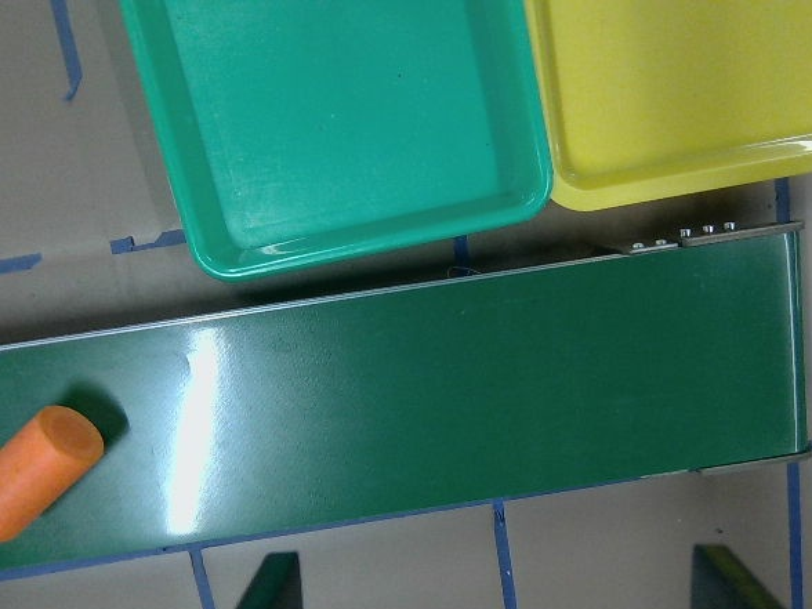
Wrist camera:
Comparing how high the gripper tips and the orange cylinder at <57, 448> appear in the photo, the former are lower.
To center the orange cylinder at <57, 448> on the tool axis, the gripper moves 25.0 cm to the left and 3.9 cm down.
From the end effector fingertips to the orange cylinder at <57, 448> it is 34.1 cm.
